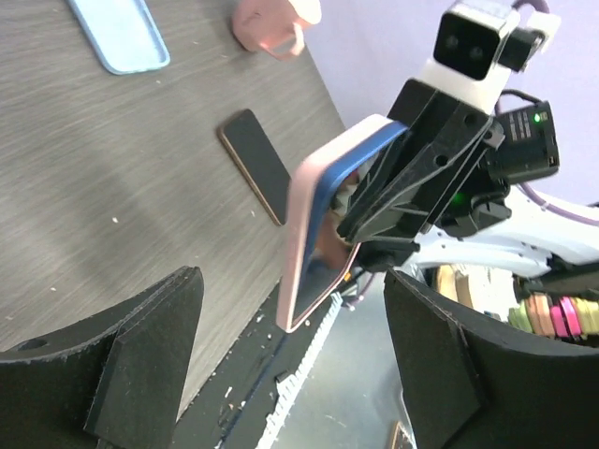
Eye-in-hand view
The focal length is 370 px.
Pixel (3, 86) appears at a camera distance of 0.294 m.
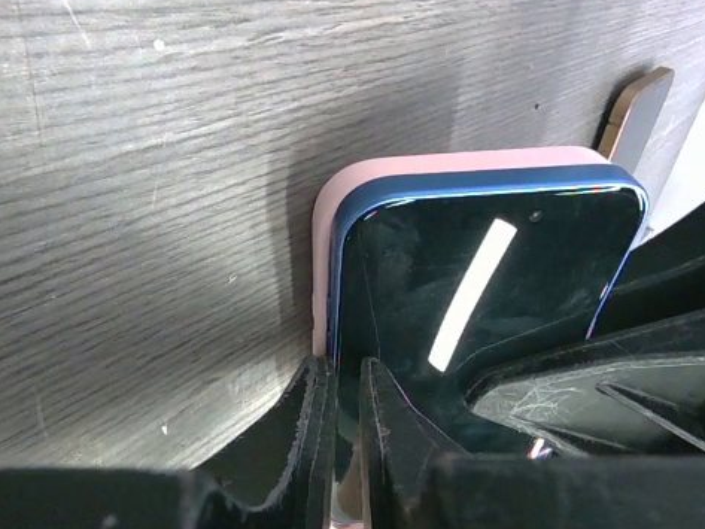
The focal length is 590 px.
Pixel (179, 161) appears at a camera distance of 0.098 m.
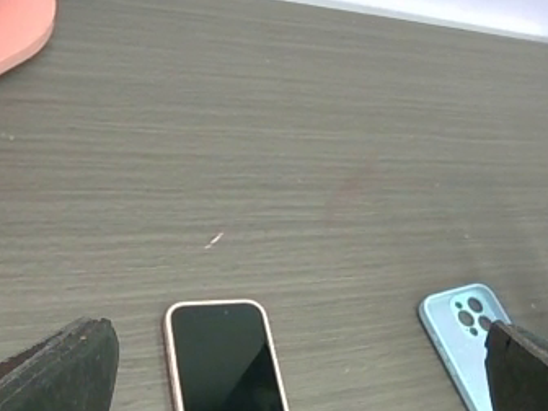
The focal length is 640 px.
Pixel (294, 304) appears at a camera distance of 0.501 m.
